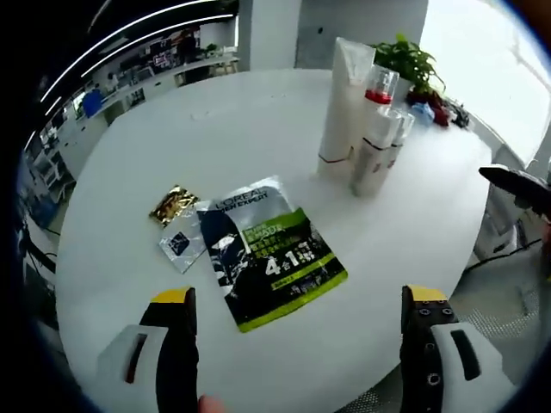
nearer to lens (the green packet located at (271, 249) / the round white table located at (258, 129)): The green packet
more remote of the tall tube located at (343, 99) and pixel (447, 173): Pixel (447, 173)
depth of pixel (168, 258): 6.6 inches
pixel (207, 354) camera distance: 4.5 inches
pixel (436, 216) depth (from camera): 9.2 inches
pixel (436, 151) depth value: 15.1 inches
